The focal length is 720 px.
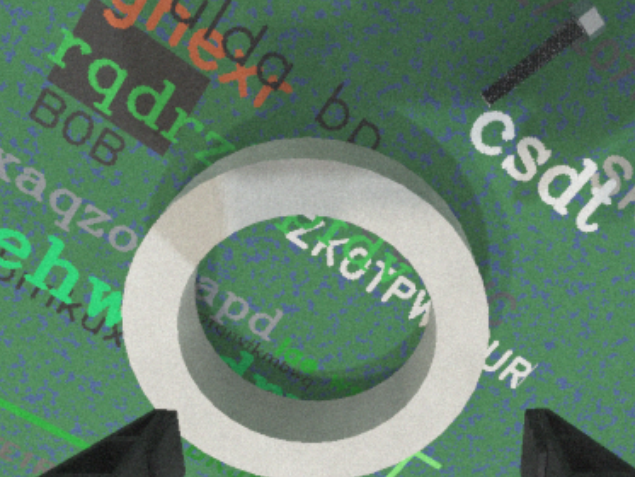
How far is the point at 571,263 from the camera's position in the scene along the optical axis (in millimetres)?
225

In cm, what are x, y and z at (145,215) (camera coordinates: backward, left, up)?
(-22.9, 5.2, 0.7)

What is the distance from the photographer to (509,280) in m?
0.23

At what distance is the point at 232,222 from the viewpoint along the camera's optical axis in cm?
20.2

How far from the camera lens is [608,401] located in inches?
9.53

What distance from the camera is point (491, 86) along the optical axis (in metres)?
0.21

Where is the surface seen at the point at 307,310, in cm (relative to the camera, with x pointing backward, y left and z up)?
(-23.7, 0.3, -2.4)

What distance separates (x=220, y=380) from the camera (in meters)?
0.24

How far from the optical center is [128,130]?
22.0 cm

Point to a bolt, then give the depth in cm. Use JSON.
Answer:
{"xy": [554, 46], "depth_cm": 19.6}

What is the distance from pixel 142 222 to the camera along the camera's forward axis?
0.753 ft
